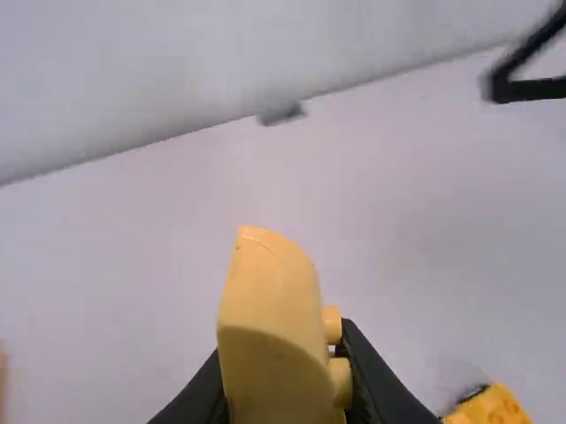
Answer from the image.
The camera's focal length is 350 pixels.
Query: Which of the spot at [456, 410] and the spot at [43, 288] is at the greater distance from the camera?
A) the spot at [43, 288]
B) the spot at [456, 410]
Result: A
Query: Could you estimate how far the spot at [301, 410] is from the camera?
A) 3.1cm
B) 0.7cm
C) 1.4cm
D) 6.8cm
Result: D
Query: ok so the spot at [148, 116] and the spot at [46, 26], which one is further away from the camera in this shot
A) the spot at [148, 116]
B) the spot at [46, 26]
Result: A
